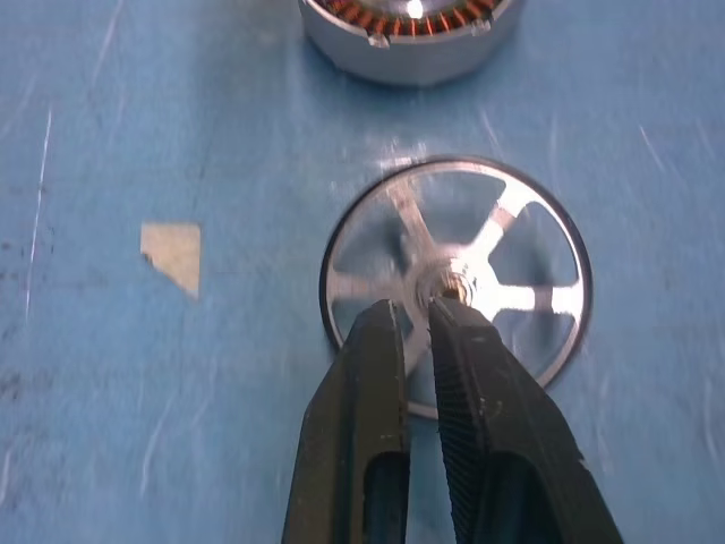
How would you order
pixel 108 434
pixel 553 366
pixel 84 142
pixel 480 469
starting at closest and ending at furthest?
pixel 480 469, pixel 553 366, pixel 108 434, pixel 84 142

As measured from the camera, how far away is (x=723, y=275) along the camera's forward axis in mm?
158

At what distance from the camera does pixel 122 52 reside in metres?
0.196

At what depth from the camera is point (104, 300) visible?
0.175 m

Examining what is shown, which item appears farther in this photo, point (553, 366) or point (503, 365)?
point (553, 366)

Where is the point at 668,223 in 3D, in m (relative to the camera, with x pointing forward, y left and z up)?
(0.162, -0.113, 0.019)

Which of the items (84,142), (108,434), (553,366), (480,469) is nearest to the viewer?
(480,469)

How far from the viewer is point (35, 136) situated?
19.1cm

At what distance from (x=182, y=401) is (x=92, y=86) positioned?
144 millimetres

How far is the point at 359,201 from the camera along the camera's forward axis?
0.475ft

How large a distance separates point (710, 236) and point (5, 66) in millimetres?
304

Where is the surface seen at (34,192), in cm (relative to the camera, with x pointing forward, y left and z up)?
(18.6, 14.0, 3.5)

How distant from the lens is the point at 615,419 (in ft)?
0.497

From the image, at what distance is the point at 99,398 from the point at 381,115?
0.156m

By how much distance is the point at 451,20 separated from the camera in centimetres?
15.3

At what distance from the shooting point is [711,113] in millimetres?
169

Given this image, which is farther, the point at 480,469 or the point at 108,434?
the point at 108,434

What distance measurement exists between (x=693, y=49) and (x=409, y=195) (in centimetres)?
14.1

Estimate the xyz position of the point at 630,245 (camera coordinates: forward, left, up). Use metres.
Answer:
(0.162, -0.098, 0.011)

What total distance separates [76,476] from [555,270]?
0.632 feet

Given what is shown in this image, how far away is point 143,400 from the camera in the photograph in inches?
6.54

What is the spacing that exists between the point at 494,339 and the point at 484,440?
21 mm

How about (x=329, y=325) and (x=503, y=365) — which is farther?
(x=329, y=325)
